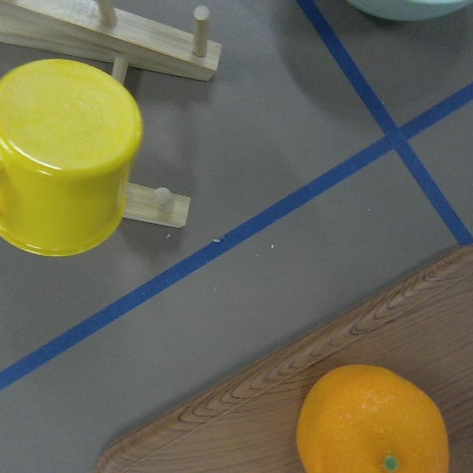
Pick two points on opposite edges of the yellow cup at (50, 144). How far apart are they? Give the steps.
Physical size ≈ 9.6 cm
Edge pixels: (16, 247), (78, 62)
Size in the image = √((78 - 16)² + (247 - 62)²) = 195 px
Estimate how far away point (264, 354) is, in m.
0.289
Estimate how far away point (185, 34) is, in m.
0.285
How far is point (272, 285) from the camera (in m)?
0.293
